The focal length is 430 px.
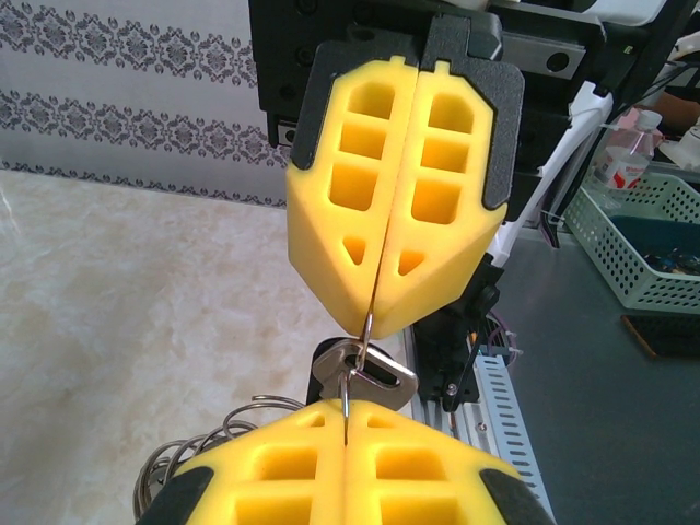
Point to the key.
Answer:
[364, 372]

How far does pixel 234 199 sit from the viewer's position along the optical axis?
811 mm

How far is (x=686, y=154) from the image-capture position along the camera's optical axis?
1.114m

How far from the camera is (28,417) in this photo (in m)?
0.408

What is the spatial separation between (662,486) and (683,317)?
0.311 meters

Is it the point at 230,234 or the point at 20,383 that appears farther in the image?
the point at 230,234

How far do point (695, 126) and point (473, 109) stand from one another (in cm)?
141.0

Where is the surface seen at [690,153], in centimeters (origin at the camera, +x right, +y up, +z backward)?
(90.9, 29.4, -111.1)

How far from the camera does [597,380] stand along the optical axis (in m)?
0.546

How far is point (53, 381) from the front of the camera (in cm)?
43.8

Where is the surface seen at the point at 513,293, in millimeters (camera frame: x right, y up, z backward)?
(259, -42, -650)

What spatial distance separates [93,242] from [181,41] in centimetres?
32.3

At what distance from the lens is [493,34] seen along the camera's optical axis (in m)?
0.111

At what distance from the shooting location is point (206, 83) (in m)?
0.675

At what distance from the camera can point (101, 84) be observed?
0.681 m

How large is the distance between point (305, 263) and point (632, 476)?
521 millimetres

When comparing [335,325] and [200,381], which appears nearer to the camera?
[200,381]
